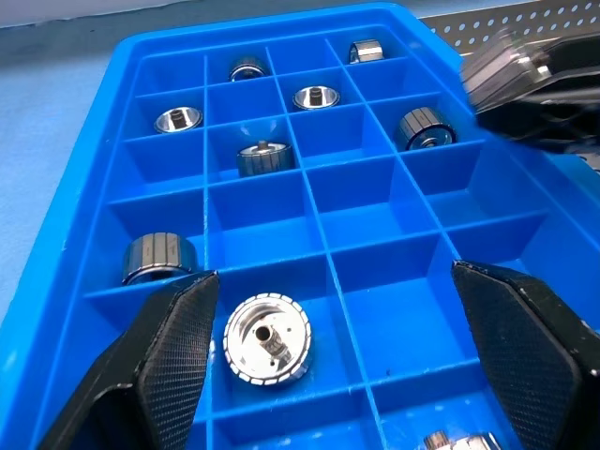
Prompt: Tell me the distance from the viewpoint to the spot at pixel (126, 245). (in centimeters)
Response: 19.0 cm

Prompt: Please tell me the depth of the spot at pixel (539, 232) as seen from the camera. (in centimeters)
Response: 16.9 cm

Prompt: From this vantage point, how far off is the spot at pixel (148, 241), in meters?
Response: 0.165 m

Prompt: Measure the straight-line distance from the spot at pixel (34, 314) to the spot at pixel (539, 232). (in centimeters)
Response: 20.2 cm

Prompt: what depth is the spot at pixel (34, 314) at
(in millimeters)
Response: 117 mm

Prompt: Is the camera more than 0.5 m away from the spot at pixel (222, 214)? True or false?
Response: false

